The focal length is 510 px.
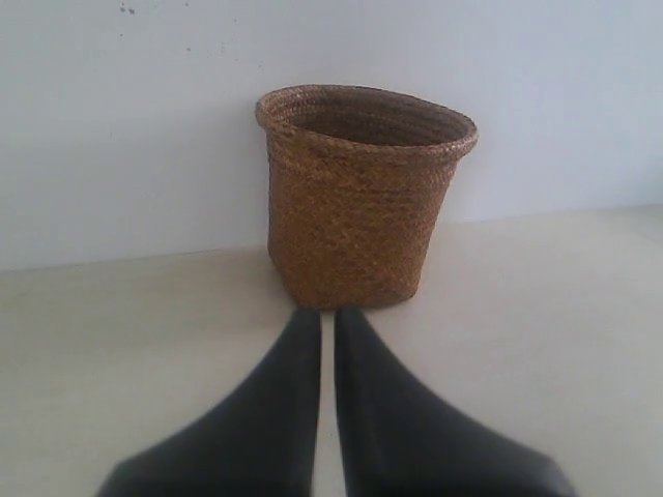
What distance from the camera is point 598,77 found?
31.48 inches

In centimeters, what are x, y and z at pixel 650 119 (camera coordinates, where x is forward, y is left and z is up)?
(88.9, -55.3, 18.3)

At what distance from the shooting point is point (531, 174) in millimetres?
868

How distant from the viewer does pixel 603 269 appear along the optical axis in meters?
0.778

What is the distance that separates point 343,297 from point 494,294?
222mm

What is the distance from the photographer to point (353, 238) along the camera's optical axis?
554 millimetres

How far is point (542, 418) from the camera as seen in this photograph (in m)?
0.495

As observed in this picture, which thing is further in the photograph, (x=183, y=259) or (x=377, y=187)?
(x=183, y=259)

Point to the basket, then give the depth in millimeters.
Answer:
[362,198], 521 millimeters

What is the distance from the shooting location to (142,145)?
621mm

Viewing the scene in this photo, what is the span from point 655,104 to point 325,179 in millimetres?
675

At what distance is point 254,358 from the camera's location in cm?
54.0

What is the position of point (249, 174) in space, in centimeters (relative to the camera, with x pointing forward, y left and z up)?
(69.1, 10.9, 6.9)

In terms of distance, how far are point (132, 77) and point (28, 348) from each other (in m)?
0.308

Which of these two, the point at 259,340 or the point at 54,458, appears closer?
the point at 54,458

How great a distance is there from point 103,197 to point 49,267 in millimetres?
123

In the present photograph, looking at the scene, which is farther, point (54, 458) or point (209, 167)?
point (209, 167)

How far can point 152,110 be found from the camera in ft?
1.964
